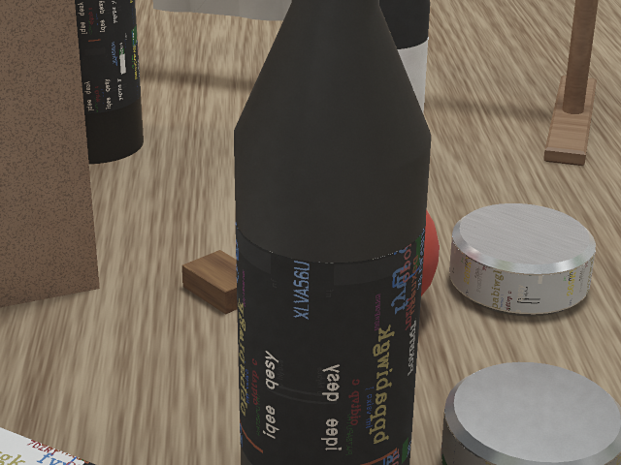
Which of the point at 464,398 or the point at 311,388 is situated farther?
the point at 464,398

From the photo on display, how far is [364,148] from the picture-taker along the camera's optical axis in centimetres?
41.6

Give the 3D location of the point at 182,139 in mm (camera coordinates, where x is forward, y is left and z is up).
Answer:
(901, 98, 72)

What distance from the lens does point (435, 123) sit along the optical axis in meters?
0.933

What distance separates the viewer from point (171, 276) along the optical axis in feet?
2.352

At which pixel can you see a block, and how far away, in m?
(212, 280), 0.683 m

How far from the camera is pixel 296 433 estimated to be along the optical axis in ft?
1.553

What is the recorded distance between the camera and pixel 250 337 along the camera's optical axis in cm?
46.9

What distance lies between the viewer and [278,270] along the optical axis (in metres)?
0.441

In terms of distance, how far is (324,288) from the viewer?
1.437 ft

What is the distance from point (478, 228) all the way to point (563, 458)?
21.5 centimetres

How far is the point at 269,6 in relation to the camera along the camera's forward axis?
97.0 centimetres

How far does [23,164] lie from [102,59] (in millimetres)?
195

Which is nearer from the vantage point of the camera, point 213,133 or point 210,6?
point 213,133

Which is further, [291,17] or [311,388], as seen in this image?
[311,388]

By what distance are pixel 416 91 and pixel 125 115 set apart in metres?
0.223

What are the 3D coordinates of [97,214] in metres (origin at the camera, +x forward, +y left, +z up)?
(0.788, 0.144, 0.012)

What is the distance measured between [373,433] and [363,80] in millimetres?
150
